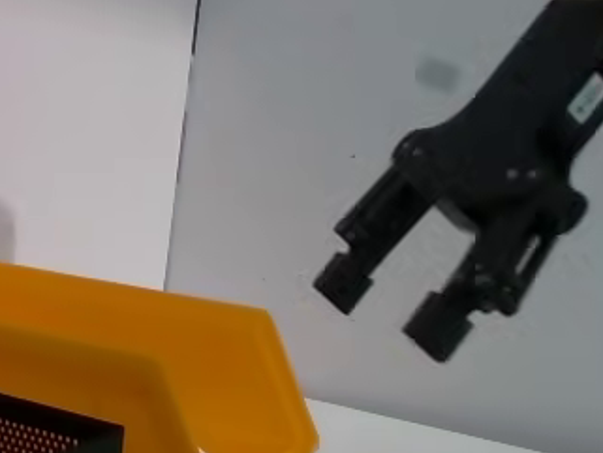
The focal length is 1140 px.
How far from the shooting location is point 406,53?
88.5cm

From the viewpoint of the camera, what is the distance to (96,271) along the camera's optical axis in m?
0.838

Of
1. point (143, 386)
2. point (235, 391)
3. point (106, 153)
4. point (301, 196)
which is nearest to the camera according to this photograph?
point (143, 386)

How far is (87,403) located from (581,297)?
50.0 centimetres

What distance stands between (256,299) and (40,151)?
25.6 cm

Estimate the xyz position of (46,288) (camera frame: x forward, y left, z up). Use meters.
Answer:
(0.599, 0.136, -0.033)

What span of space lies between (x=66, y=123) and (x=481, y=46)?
316 millimetres

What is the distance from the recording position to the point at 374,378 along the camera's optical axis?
35.69 inches

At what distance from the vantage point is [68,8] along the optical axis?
748 millimetres

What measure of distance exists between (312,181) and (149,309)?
34.9 cm

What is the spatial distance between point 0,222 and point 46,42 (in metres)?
0.120

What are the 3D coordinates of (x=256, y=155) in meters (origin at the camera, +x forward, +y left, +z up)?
(0.924, 0.036, 0.058)

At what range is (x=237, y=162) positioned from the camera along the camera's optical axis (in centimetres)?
92.8

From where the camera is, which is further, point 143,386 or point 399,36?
point 399,36

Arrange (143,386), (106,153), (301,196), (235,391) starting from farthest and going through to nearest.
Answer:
(301,196) > (106,153) > (235,391) > (143,386)

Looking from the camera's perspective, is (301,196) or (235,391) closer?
(235,391)

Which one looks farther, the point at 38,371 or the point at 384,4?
the point at 384,4

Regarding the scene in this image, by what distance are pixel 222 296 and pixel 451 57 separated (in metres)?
0.263

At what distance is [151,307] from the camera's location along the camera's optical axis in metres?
0.582

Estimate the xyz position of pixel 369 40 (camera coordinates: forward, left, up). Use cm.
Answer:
(89.2, -5.2, 14.4)

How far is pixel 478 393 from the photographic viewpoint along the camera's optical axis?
88.5 cm

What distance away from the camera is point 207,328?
22.57 inches

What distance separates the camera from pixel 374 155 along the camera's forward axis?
35.31 inches
